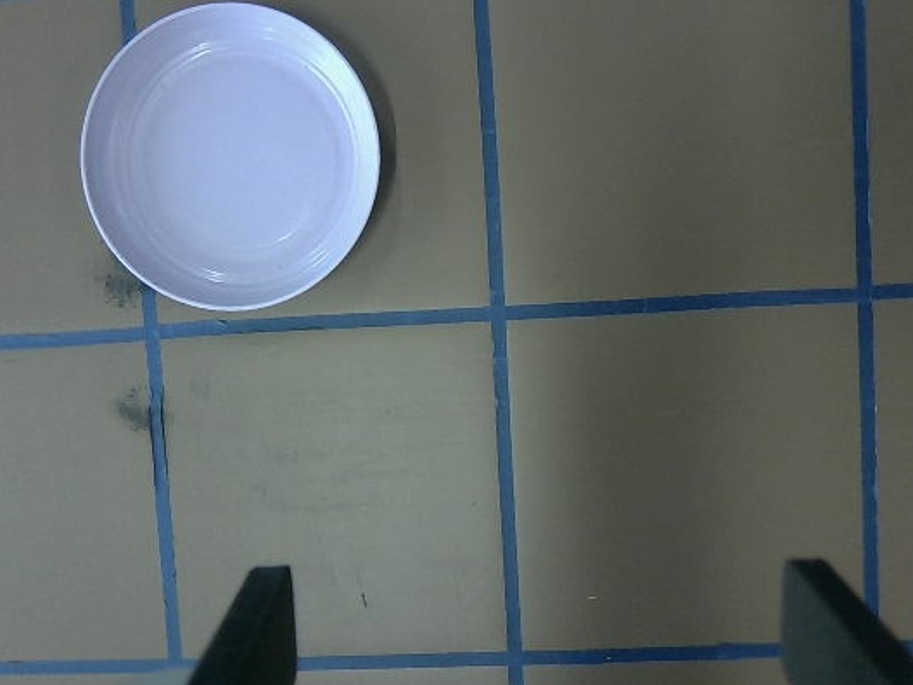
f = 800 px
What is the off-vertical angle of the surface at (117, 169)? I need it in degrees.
54

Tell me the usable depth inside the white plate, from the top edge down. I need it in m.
0.022

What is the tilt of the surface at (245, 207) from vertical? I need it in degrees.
90

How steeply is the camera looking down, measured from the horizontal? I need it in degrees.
82

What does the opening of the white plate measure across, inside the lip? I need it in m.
0.181

